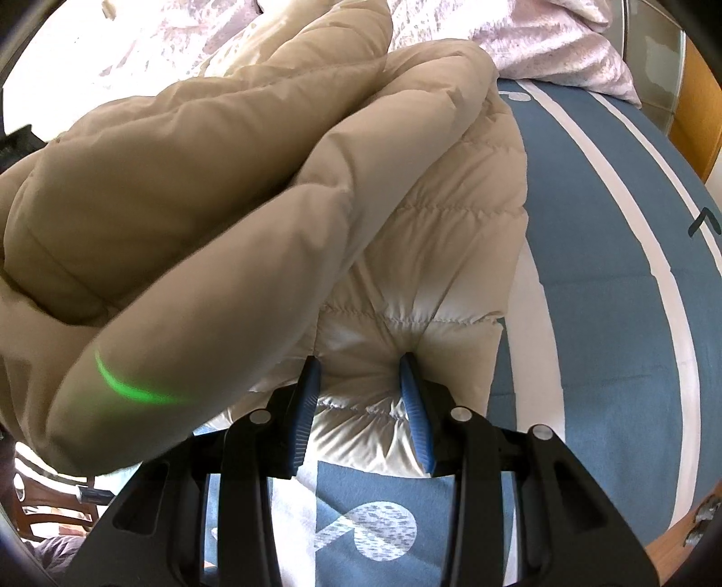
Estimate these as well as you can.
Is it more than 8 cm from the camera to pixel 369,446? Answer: yes
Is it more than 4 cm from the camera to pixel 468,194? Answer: yes
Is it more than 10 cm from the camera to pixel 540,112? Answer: yes
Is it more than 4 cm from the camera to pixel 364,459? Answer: yes
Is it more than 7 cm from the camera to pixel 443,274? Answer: yes
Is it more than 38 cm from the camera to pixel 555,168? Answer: no
